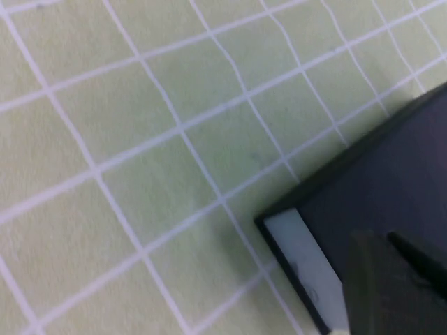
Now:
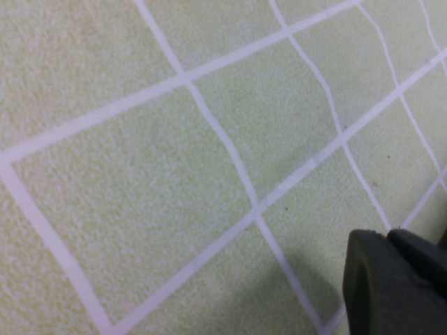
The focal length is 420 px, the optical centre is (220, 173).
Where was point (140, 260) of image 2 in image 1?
[107, 141]
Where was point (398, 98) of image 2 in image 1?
[300, 73]
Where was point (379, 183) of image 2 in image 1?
[275, 123]
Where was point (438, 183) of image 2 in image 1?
[332, 128]
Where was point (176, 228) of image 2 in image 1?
[128, 130]
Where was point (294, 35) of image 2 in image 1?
[213, 36]
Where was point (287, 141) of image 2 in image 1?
[202, 94]
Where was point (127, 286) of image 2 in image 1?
[100, 151]
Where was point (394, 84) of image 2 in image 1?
[296, 64]
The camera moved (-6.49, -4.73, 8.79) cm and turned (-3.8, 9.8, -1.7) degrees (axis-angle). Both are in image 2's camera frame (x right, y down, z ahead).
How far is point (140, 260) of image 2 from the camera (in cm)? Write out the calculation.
Match in image 1: (107, 141)
Lens distortion: small
With the camera's turn undone = (107, 141) rotated by (3.8, -9.8, 1.7) degrees = (26, 105)
Shift in y = 105 - 260 = -155 px
Pixels from centre = 105 - 173 = -68 px
Depth = (focal length * move down - pixels from centre * move ahead) / shift = (420 * (-4.73) - (-68) * 8.79) / (-155) = (-1986.6 - (-597.72)) / (-155) = -1388.88 / (-155) = 9.0 cm
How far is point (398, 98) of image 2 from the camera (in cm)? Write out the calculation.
Match in image 1: (300, 73)
Lens distortion: small
With the camera's turn undone = (300, 73) rotated by (3.8, -9.8, 1.7) degrees = (231, 47)
Shift in x = 231 - 398 = -167 px
Pixels from centre = 231 - 220 = 11 px
Depth = (focal length * move right - pixels from centre * move ahead) / shift = (420 * (-6.49) - 11 * 8.79) / (-167) = (-2725.8 - 96.69) / (-167) = -2822.49 / (-167) = 16.9 cm
